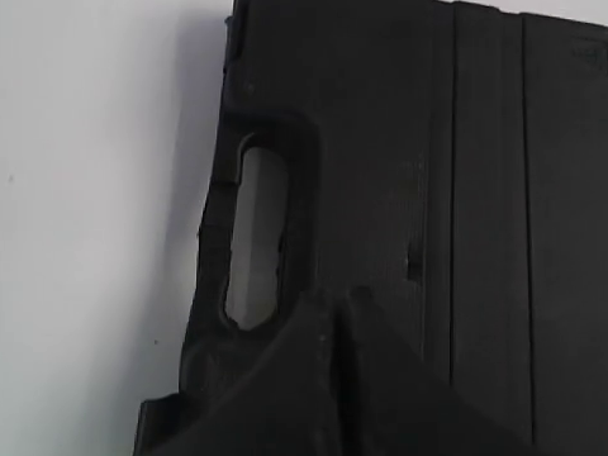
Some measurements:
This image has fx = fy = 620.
Prompt: Say the depth of point x=424, y=241. Report lengths in millimeters.
Response: 290

Prompt: Point x=499, y=455 vs point x=556, y=32: is the first one nearer the camera? Write 1 for yes and 0 for no.
Response: 1

Prompt: Point x=533, y=113 — depth in millimeters?
Response: 317

Prompt: I want to know how far point x=571, y=414 is from the camera. Report lengths in millimeters.
Response: 284

Prompt: What's the camera's distance to point x=561, y=449 in millimeters?
Response: 280

Prompt: What's the range from the camera to point x=88, y=450 in millimeters?
Response: 302

